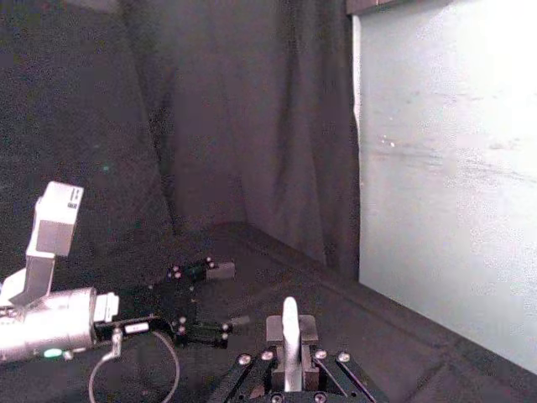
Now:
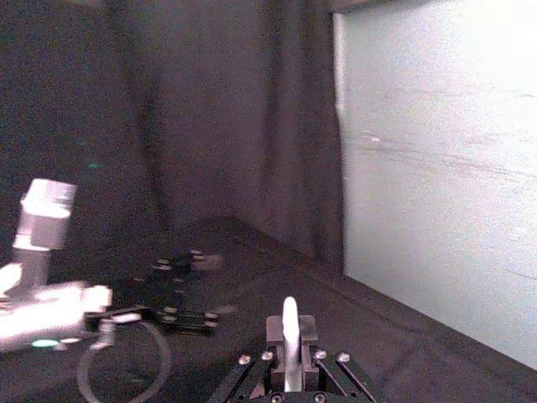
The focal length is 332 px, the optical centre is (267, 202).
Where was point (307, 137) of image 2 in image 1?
[322, 141]
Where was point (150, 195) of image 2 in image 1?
[162, 198]
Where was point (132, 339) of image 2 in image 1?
[144, 350]
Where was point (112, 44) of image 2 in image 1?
[126, 46]
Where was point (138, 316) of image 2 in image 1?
[148, 327]
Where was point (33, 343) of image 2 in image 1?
[41, 353]
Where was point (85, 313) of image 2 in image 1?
[93, 322]
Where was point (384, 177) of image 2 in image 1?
[401, 183]
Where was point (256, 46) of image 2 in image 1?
[271, 48]
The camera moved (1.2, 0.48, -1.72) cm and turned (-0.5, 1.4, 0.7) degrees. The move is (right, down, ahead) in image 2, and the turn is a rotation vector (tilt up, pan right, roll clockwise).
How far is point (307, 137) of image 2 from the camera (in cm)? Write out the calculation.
Same point in image 1: (322, 141)
Lens distortion: small
Without the rotation = (322, 141) rotated by (0.5, -1.4, -0.7) degrees = (313, 138)
Disparity in x = 313 - 307 = 6 px, too small to triangulate
Depth by eye ≈ 87.2 cm
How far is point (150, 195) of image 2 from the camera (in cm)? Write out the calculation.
Same point in image 1: (162, 198)
Lens distortion: small
Without the rotation = (162, 198) rotated by (0.5, -1.4, -0.7) degrees = (153, 196)
Disparity in x = 153 - 150 = 3 px, too small to triangulate
Depth by eye ≈ 79.5 cm
